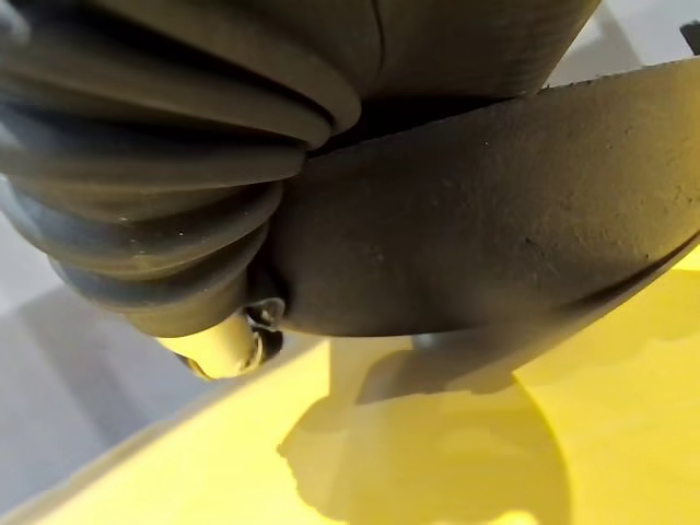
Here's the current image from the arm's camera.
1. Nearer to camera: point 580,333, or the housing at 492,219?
the housing at 492,219
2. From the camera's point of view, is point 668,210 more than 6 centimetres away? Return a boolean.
true
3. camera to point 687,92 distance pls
8.2 centimetres
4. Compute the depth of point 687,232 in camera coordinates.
9.2 centimetres
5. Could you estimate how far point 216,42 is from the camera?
3.8 centimetres
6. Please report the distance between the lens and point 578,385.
12.3 centimetres
